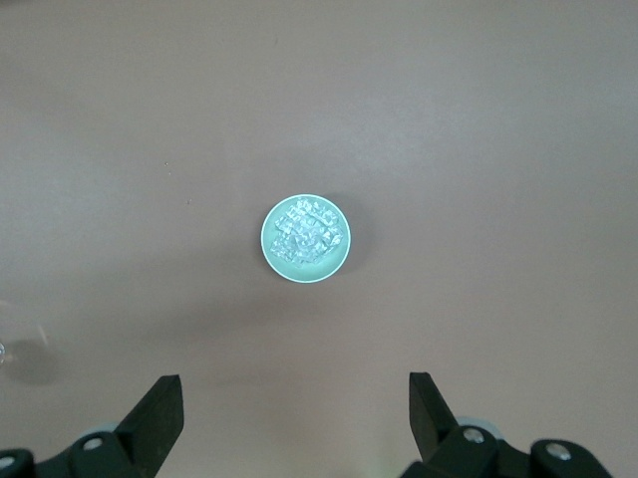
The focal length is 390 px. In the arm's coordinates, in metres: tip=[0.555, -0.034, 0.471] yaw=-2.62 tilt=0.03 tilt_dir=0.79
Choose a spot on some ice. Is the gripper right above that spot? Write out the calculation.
Ice: pixel (305, 236)
Spot straight below the gripper: (318, 244)
Gap right in the image ~ -0.020 m
Gap up in the image ~ 0.013 m
Image right, in the arm's axes = (cos(yaw), sin(yaw)) = (cos(-2.62), sin(-2.62)) = (-0.867, -0.498)
Image up, in the arm's axes = (-sin(yaw), cos(yaw)) = (0.498, -0.867)
Move = gap right * image right + gap up * image up = -0.020 * (-0.867, -0.498) + 0.013 * (0.498, -0.867) = (0.024, -0.001) m
New position = tip + move = (0.555, -0.034) + (0.024, -0.001) = (0.579, -0.035) m
Length of the move = sqrt(0.024**2 + (-0.001)**2) = 0.024 m
Lined up (within 0.02 m)? 0.024 >= 0.02, so no
